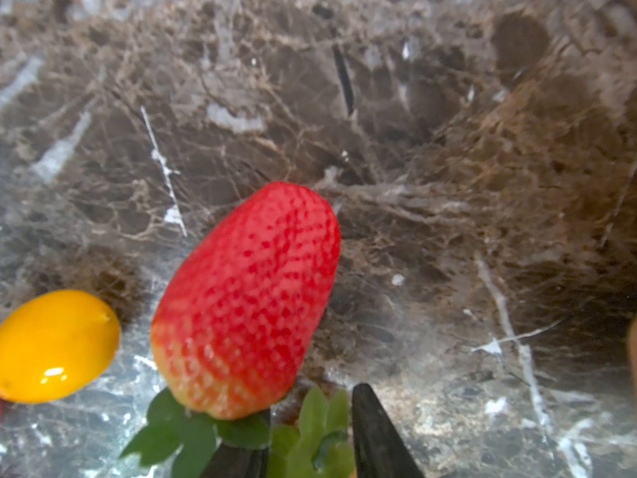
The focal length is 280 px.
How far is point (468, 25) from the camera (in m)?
0.075
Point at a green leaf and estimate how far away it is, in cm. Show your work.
Pixel: (244, 433)
Edge pixels: (220, 438), (269, 429)
Span in the image = sqrt((269 - 220)^2 + (438 - 429)^2) = 50 px
Actual span ≈ 1.3 cm
Depth = focal length * actual span / span in the image = 280 * 1.3 / 50 = 7.3 cm
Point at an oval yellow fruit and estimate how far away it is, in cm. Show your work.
Pixel: (50, 348)
Edge pixels: (21, 306), (77, 390)
Span in the image = sqrt((77 - 21)^2 + (390 - 306)^2) = 101 px
Actual span ≈ 2.6 cm
Depth = focal length * actual span / span in the image = 280 * 2.6 / 101 = 7.2 cm
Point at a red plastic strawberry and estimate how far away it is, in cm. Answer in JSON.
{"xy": [244, 301], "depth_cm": 6.4}
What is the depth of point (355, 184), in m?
0.085
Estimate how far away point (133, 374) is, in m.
0.099
